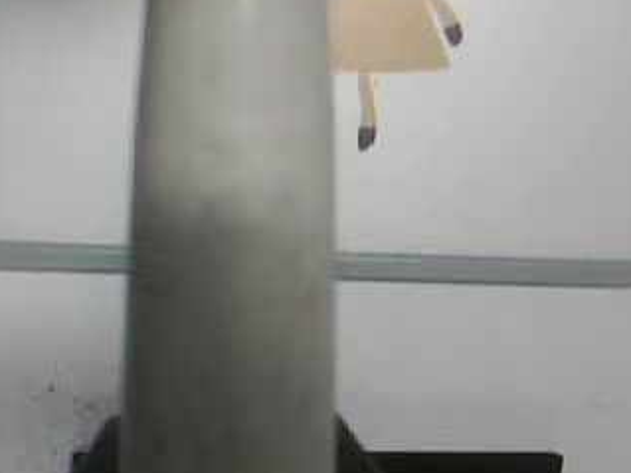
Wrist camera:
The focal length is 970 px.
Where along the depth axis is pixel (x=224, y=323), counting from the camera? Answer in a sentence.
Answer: The camera is separated from pixel (x=224, y=323) by 7.9 cm.
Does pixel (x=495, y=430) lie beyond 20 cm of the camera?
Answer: yes
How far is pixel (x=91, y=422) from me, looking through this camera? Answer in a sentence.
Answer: Pixel (x=91, y=422) has a depth from the camera of 29.9 cm.
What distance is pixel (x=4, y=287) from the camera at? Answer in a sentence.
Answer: Seen from the camera, pixel (x=4, y=287) lies at a depth of 29.1 cm.
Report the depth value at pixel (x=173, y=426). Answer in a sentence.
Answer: Measured from the camera, pixel (x=173, y=426) is 7.9 cm away.
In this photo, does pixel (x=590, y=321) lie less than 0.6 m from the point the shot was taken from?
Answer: yes
